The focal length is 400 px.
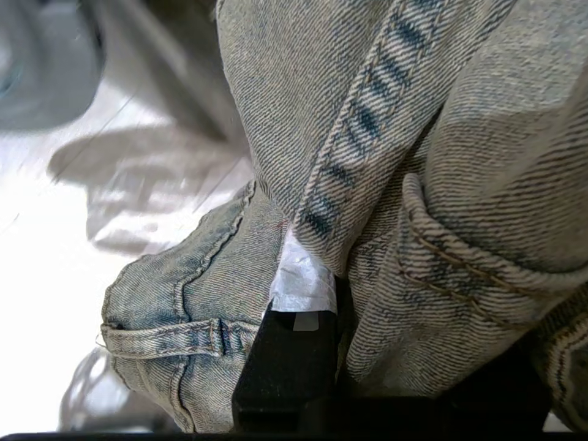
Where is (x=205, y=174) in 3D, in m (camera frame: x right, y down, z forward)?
(-0.180, -0.095, 0.835)

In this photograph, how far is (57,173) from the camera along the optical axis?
0.940 m

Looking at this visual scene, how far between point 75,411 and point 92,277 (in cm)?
24.5

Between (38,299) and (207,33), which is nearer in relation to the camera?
(207,33)

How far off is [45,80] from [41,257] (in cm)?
55.7

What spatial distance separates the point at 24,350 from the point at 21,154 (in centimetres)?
46.7

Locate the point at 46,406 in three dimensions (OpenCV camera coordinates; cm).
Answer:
(-45.0, 34.0, 75.6)

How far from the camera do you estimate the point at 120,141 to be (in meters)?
0.924

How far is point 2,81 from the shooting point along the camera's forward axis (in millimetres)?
435

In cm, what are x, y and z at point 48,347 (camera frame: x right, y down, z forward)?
(-46.8, 24.4, 79.5)

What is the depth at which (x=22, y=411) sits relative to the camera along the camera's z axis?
0.762 m

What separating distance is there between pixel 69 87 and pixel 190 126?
0.427m

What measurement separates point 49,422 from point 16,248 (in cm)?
37.6

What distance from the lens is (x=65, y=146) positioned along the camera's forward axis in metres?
0.964

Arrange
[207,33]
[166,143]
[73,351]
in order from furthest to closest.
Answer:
[166,143]
[73,351]
[207,33]

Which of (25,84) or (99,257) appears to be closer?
(25,84)

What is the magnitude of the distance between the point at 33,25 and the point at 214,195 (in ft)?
1.540

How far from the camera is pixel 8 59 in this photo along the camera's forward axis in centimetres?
40.2

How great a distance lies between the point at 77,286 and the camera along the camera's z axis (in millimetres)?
825

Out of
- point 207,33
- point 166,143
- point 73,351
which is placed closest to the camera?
point 207,33

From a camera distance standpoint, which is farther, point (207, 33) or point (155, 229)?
point (155, 229)

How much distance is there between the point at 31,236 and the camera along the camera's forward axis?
2.951ft

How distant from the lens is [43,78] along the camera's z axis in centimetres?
43.2
